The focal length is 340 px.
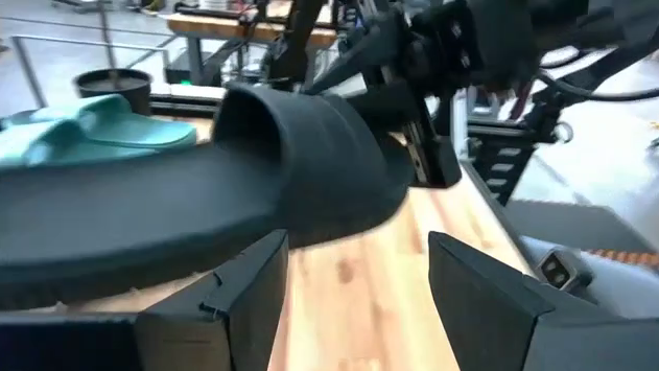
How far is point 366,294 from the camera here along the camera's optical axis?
41.1cm

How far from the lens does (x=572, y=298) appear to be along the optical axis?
0.062m

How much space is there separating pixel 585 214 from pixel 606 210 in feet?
0.756

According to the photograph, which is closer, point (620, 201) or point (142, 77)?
point (142, 77)

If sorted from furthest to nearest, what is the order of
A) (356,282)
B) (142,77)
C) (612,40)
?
(142,77), (356,282), (612,40)

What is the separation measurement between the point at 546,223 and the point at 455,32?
242.1cm

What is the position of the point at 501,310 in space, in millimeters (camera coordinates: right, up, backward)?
(33, -24, -65)

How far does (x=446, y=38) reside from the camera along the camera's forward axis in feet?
0.724

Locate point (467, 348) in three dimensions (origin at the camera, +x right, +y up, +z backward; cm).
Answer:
(3.3, -3.8, -7.9)

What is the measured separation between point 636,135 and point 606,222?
2.213 meters

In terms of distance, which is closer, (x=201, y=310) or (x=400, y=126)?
(x=201, y=310)

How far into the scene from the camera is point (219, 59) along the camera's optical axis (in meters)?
2.191

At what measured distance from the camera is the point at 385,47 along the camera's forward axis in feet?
0.756

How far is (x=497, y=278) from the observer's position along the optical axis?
71mm

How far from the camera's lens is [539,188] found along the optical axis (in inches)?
100.87

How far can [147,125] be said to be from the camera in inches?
20.99

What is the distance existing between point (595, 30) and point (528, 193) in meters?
2.632

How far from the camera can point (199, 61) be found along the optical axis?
1.918 meters

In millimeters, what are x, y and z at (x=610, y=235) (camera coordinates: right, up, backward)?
(1825, -326, -2156)

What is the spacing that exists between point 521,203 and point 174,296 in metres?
2.688

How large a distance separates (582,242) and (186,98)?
236.0cm

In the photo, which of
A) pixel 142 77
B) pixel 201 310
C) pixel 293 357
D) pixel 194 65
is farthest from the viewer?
pixel 194 65

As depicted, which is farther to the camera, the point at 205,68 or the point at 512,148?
the point at 205,68
